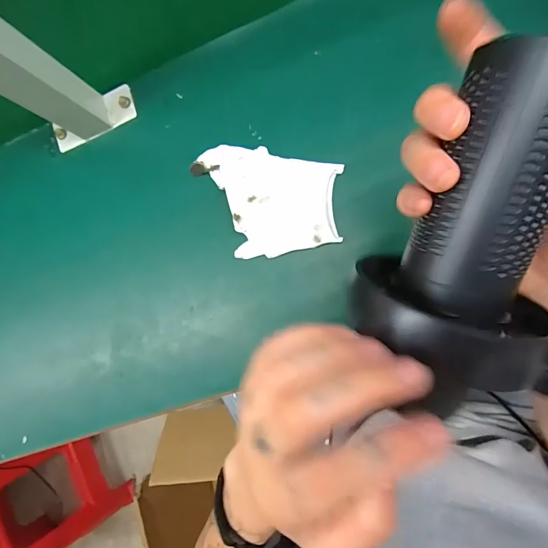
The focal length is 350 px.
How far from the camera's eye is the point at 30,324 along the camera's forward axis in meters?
0.431

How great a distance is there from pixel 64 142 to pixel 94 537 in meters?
1.322

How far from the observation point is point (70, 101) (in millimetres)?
342

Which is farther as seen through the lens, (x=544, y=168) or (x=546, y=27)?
(x=546, y=27)

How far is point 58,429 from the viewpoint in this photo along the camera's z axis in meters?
0.404

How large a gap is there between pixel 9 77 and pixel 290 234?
0.262m

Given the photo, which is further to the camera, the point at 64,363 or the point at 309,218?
the point at 64,363

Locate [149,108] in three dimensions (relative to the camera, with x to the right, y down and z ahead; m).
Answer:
(-0.132, -0.175, 0.382)

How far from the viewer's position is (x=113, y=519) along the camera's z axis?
1187 mm

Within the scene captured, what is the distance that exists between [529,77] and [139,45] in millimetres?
841

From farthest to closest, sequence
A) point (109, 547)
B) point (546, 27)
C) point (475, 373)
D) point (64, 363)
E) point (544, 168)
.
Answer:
point (109, 547) → point (64, 363) → point (546, 27) → point (475, 373) → point (544, 168)

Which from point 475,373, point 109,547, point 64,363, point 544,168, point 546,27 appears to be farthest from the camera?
point 109,547

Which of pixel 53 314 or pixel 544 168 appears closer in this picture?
pixel 544 168

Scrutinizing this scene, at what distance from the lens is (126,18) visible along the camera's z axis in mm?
723

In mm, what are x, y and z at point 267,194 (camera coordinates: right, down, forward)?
(-6, -76, 341)

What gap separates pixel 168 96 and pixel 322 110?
0.162 meters

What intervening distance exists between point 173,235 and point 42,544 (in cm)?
102.2

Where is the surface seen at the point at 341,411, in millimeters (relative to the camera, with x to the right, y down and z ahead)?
(24, 48, 123)

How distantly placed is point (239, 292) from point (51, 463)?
117.8cm

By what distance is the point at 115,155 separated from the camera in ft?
1.302

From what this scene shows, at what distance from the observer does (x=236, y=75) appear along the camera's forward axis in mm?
357

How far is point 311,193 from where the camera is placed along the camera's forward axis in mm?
338

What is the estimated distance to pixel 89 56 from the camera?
2.343 feet
